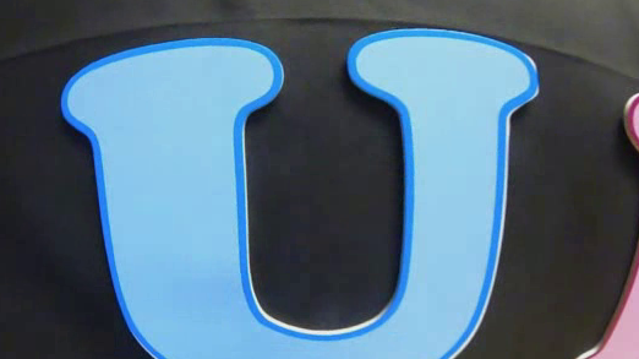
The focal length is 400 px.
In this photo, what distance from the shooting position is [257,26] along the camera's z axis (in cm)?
24.5

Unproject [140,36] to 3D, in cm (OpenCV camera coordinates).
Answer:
(-11.8, -12.3, 24.4)

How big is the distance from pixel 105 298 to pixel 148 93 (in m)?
0.183

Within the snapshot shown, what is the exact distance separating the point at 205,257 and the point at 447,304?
175mm

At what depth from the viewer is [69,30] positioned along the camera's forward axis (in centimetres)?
24.4

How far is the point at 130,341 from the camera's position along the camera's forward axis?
262 millimetres

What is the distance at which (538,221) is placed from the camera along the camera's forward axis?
0.250m

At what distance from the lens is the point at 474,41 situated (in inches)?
9.52

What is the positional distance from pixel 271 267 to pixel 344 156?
97mm

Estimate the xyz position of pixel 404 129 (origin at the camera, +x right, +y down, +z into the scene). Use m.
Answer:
(0.054, -0.037, 0.244)

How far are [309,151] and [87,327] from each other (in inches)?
9.68

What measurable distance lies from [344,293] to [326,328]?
0.032 meters

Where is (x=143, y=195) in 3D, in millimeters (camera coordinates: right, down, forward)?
(-120, 10, 250)

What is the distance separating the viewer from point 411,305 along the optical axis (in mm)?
254

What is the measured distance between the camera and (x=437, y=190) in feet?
0.812

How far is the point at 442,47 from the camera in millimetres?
240

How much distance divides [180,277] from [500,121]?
0.252 meters

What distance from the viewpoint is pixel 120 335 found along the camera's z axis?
0.262 m
